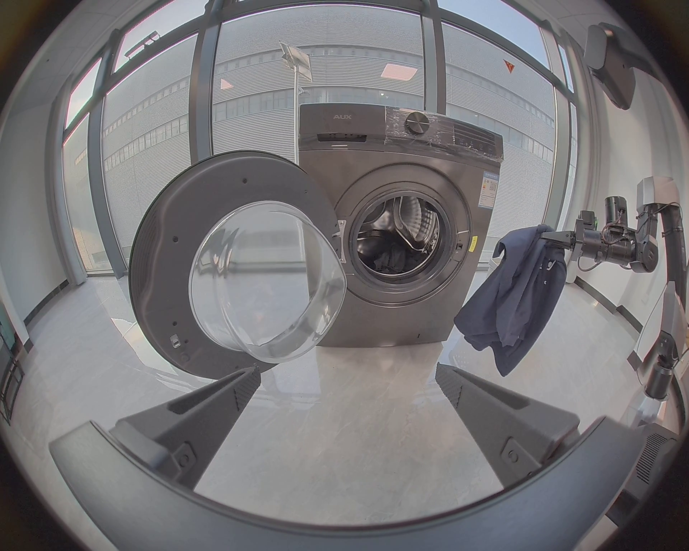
Estimate the distance between the camera and pixel (380, 223). Reply in plain English.
About 77.0 centimetres from the camera.
Looking at this photo, what's the depth of pixel (285, 404)? Reply in plain English.
Its depth is about 53.8 centimetres.
Which is the more faraway one, pixel (375, 111) or pixel (211, 222)? Reply in plain English.
Pixel (375, 111).
Which has the lower depth value, pixel (404, 386) or pixel (181, 285)? Reply in plain English.
Pixel (181, 285) is closer.
the depth at pixel (393, 158)? Reply in plain English.
Roughly 41.8 centimetres from the viewpoint.
